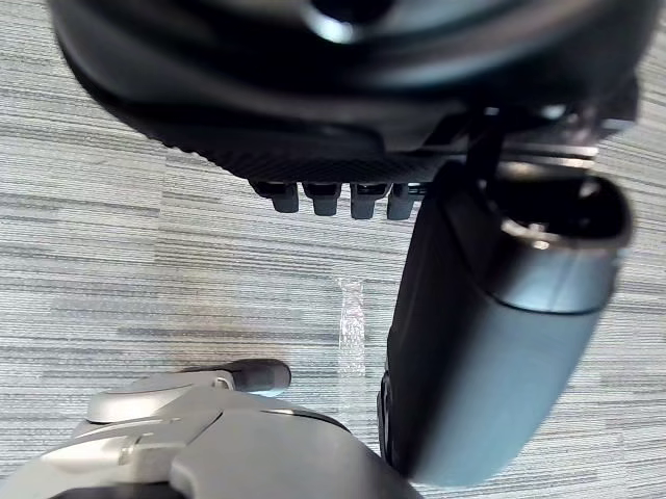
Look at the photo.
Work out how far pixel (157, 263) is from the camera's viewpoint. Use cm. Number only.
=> 50.4
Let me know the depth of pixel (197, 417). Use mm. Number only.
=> 115
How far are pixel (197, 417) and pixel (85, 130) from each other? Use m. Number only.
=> 0.608
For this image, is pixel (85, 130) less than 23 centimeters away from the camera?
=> No.
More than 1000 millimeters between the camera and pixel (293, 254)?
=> No.
